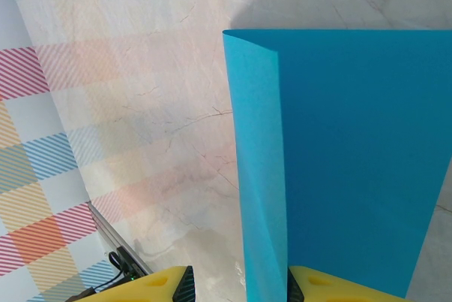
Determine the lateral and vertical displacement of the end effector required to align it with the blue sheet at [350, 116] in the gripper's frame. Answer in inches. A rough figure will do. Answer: right: 1, then up: 2
